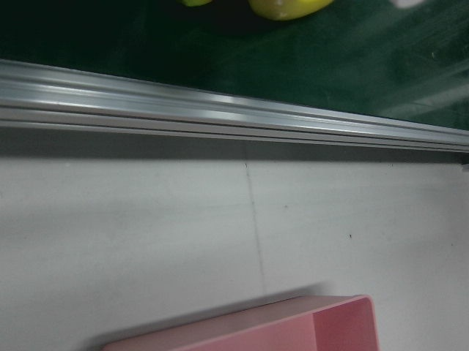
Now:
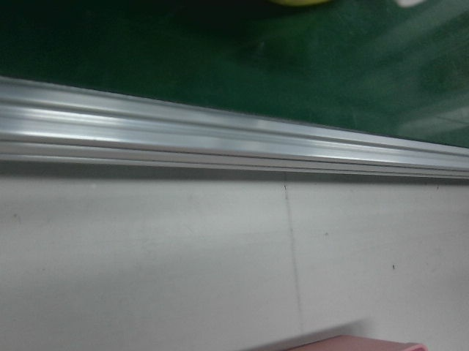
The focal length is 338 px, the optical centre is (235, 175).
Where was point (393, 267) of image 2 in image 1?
[350, 236]
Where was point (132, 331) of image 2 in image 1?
[108, 291]
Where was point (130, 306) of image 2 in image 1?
[106, 269]
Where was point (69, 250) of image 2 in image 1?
[48, 221]
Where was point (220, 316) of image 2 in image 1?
[188, 279]
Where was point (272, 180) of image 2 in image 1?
[234, 159]
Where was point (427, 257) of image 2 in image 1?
[382, 227]
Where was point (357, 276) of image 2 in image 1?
[316, 243]
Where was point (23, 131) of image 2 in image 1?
[3, 100]
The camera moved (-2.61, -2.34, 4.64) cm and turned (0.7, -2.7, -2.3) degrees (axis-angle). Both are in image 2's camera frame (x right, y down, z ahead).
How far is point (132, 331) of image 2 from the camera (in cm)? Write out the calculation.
Same point in image 1: (108, 291)
Lens distortion: small
Without the rotation = (108, 291) rotated by (-0.7, 2.7, 2.3) degrees = (121, 289)
Disparity in y = 289 - 331 = -42 px
Pixels from centre = 289 - 175 = 114 px
Depth = (focal length * move down - pixels from centre * move ahead) / disparity = (338 * (-2.34) - 114 * 4.64) / (-42) = (-790.92 - 528.96) / (-42) = -1319.88 / (-42) = 31.4 cm
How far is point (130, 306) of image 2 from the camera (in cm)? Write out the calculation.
Same point in image 1: (106, 269)
Lens distortion: small
Without the rotation = (106, 269) rotated by (-0.7, 2.7, 2.3) degrees = (120, 267)
Disparity in y = 267 - 306 = -39 px
Pixels from centre = 267 - 175 = 92 px
Depth = (focal length * move down - pixels from centre * move ahead) / disparity = (338 * (-2.34) - 92 * 4.64) / (-39) = (-790.92 - 426.88) / (-39) = -1217.8 / (-39) = 31.2 cm
